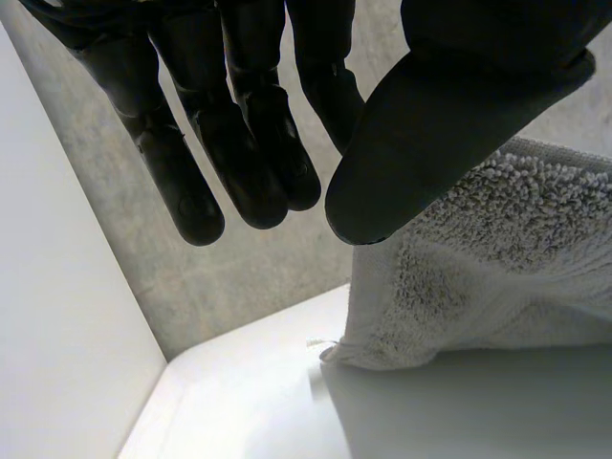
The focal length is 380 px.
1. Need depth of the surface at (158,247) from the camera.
26.8 inches
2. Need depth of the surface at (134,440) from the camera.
18.5 inches
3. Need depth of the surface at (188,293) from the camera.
27.4 inches
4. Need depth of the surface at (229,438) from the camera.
15.9 inches
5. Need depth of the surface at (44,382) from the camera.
15.7 inches
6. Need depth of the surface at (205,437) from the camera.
16.6 inches
